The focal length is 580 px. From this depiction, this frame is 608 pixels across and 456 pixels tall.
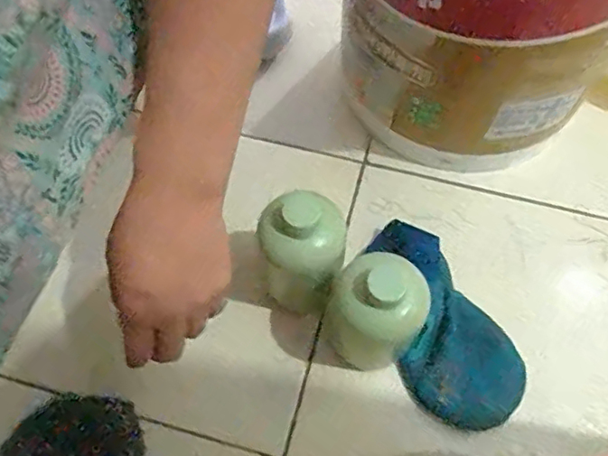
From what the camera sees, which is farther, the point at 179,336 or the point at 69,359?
the point at 69,359

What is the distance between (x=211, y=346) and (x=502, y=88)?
33.2 centimetres

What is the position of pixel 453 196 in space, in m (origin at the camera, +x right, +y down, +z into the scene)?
(0.150, -0.032, 0.581)

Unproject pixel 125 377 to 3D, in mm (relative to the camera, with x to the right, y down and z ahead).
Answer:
(-157, 131, 504)

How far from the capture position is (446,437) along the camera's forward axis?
48.3 centimetres

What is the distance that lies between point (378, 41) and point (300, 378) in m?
0.30

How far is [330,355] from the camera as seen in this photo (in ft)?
1.70

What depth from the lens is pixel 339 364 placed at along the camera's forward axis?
1.687 ft

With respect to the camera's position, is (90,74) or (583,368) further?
(583,368)

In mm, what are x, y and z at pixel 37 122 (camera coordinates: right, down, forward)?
(-133, -53, 287)

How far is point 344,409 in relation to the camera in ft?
1.66

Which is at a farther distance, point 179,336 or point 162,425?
point 162,425

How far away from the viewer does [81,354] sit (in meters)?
0.50

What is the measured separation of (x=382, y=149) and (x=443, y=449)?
298 mm

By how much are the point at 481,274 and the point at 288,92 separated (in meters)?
0.28

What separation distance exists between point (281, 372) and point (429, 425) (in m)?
0.14

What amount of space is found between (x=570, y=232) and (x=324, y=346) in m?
0.27

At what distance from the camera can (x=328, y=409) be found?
1.663ft

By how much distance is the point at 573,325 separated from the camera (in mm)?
533

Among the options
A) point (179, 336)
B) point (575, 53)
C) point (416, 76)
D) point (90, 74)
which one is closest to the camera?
point (90, 74)

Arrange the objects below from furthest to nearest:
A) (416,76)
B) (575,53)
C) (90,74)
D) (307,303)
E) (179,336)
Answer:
(307,303) → (416,76) → (575,53) → (179,336) → (90,74)

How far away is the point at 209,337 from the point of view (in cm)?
52.8

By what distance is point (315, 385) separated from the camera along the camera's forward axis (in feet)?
1.69
